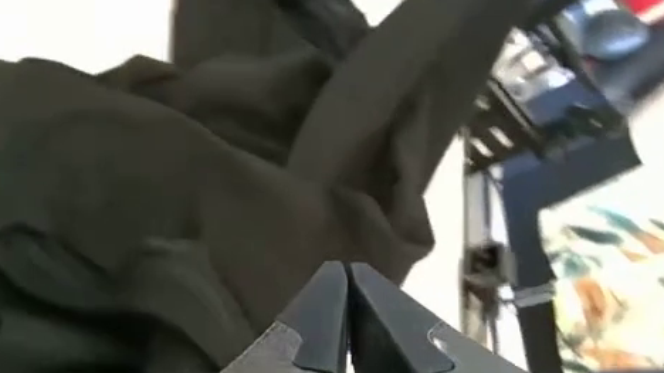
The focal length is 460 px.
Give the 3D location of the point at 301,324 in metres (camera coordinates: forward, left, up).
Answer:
(0.072, 0.005, -0.022)

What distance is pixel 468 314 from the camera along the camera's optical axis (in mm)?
500

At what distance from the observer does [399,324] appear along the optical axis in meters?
0.073

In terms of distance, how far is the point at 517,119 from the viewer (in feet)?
2.818

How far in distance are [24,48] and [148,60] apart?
76mm

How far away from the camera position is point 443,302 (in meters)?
0.502

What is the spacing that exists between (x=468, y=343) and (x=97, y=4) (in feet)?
1.103

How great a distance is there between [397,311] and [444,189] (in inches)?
21.46

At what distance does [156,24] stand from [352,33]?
26.8cm

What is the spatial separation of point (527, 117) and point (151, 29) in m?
0.720

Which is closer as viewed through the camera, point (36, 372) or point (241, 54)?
point (36, 372)

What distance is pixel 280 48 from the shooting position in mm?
436

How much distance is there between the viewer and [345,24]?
548mm

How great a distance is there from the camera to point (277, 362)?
0.199 feet

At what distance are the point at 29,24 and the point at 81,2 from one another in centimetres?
4.4

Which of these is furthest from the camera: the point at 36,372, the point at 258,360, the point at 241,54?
the point at 241,54

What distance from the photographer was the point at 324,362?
0.200ft

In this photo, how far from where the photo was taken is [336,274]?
0.318ft

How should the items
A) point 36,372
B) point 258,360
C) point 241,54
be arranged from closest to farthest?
1. point 258,360
2. point 36,372
3. point 241,54

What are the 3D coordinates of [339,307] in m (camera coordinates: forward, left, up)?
(0.080, -0.001, -0.021)

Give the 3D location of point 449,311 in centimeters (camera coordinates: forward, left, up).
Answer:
(50.2, -12.6, -13.6)
